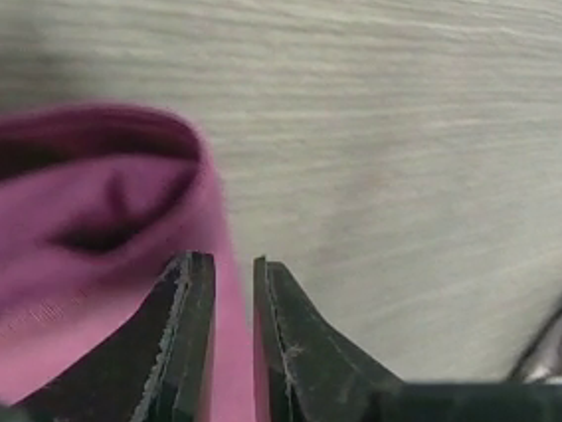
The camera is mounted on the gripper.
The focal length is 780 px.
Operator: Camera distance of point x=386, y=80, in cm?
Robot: 24.1
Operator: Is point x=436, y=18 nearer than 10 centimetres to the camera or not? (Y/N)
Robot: N
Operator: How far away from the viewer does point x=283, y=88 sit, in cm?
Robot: 20.9
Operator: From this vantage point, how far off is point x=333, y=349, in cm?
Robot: 9.6
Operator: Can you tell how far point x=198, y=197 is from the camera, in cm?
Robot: 15.7
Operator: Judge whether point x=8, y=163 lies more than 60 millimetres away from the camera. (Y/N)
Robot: Y
